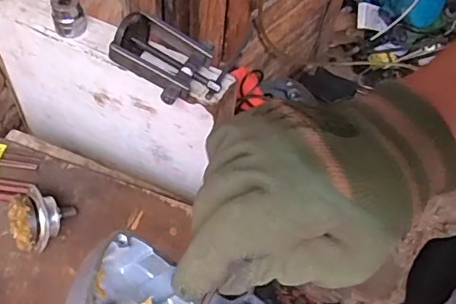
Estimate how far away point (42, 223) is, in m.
0.561
